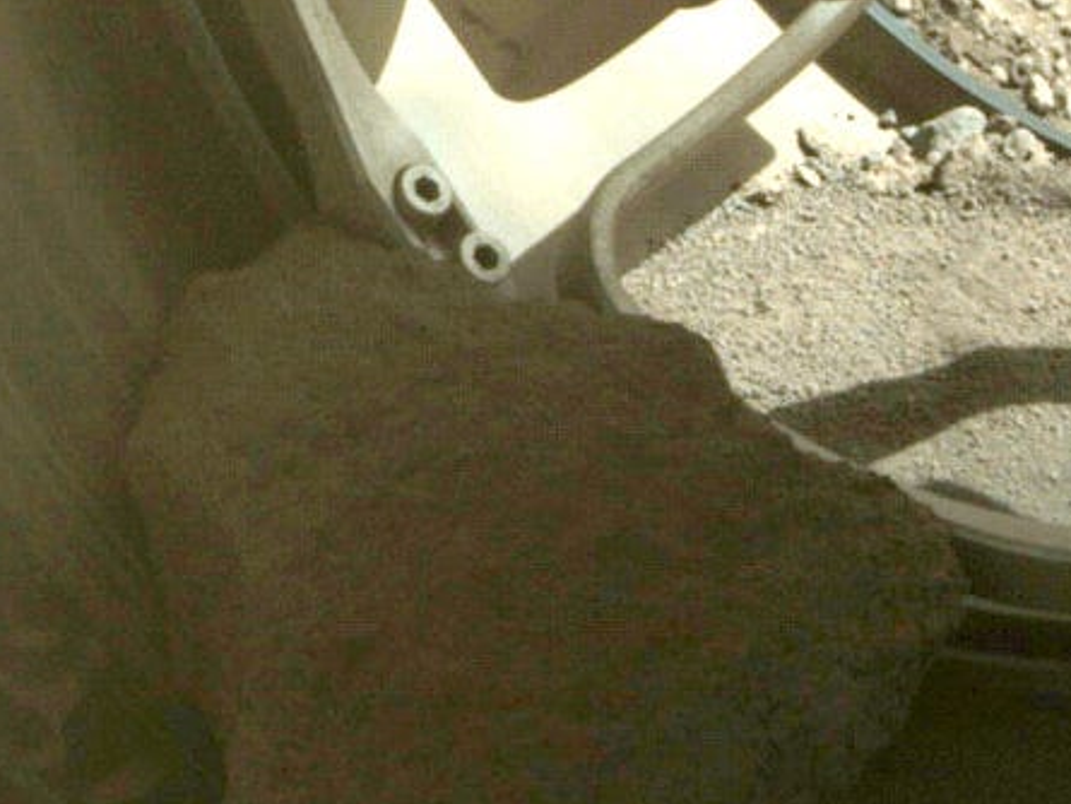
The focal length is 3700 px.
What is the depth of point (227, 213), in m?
0.794
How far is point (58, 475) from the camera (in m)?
0.754
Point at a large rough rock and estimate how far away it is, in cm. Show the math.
Pixel: (504, 598)
Edge pixels: (128, 446), (884, 742)
Apparent size = sqrt((884 - 128)^2 + (742 - 446)^2) = 812 px
True size ≈ 16.0 cm
Distance = focal length * true size / apparent size = 3700 * 16.0 / 812 = 72.9 cm
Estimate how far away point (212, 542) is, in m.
0.738
